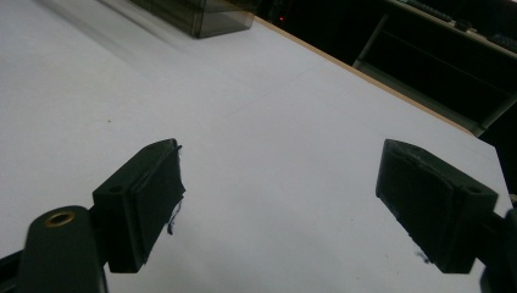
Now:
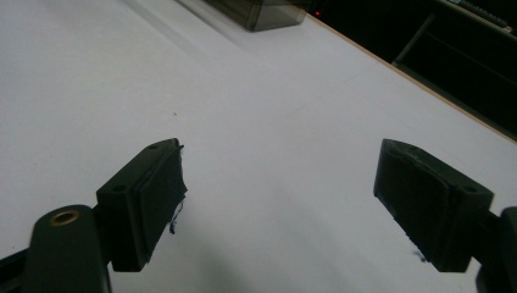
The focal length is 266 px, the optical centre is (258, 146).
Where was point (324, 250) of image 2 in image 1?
[257, 236]
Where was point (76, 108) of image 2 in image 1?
out of view
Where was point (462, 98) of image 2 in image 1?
[422, 89]
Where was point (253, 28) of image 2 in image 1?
[198, 35]
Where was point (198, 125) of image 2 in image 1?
[133, 130]
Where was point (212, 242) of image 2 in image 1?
hidden
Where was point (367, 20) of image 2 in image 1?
[328, 22]
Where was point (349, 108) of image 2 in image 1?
[293, 103]
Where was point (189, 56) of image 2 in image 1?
[129, 66]
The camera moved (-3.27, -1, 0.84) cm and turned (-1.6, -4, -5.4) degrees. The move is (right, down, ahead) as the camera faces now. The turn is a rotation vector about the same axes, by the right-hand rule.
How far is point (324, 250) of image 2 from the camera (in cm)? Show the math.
In image 1: (257, 236)
Lens distortion: small
Without the rotation = (257, 236) rotated by (1.6, 4, 5.4) degrees = (267, 228)
Shift in x = 267 − 324 = -57 px
Pixels from centre = 267 − 258 = 9 px
Depth = (focal length × move right − pixels from centre × move ahead) / shift = (266 × (-3.27) − 9 × 0.84) / (-57) = (-869.82 − 7.56) / (-57) = -877.38 / (-57) = 15.4 cm
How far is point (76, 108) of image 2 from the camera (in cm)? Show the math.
In image 1: out of view, so can't triangulate
Depth by eye ≈ 16.4 cm
